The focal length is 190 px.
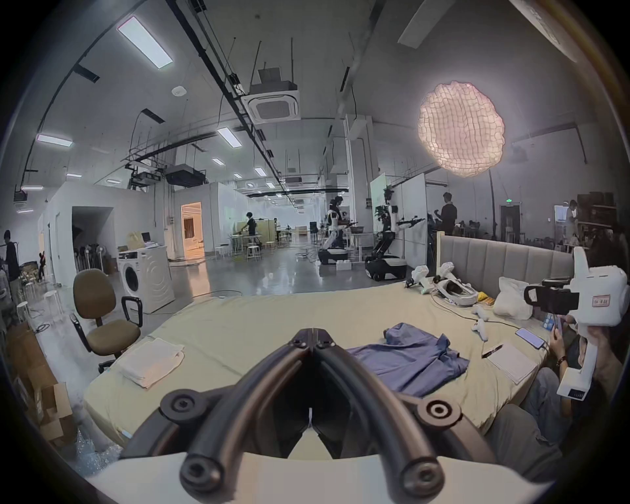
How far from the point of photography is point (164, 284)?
204.7 centimetres

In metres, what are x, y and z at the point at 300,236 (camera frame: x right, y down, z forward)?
(-0.595, -0.655, 7.312)

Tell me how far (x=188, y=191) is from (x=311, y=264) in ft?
19.224

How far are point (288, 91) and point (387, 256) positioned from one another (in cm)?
339.2

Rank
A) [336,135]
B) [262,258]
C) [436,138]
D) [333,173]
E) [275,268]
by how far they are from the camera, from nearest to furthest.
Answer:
[436,138] → [275,268] → [262,258] → [336,135] → [333,173]

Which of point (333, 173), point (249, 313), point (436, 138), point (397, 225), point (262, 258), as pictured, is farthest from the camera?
point (333, 173)

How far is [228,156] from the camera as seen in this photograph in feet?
21.353

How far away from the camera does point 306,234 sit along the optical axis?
7369 millimetres

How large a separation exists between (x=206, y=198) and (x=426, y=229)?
283.82 inches

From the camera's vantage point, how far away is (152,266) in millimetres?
1826

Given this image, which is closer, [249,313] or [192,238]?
[249,313]

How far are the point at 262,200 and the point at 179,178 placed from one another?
11.393ft

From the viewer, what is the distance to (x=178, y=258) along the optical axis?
605.6 centimetres

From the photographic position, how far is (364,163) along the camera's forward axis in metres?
5.916

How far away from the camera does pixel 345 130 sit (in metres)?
5.821

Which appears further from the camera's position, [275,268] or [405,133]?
[405,133]

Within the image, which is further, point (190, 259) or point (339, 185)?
point (339, 185)

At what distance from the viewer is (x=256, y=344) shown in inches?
27.04

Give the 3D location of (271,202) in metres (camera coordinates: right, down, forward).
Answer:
(-1.814, -2.083, 7.427)

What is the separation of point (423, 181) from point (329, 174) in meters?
5.322

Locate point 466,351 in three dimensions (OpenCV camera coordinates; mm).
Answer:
(567, 370, 478)

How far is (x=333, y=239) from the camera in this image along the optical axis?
446.5 centimetres

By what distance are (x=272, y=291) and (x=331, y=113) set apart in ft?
20.552
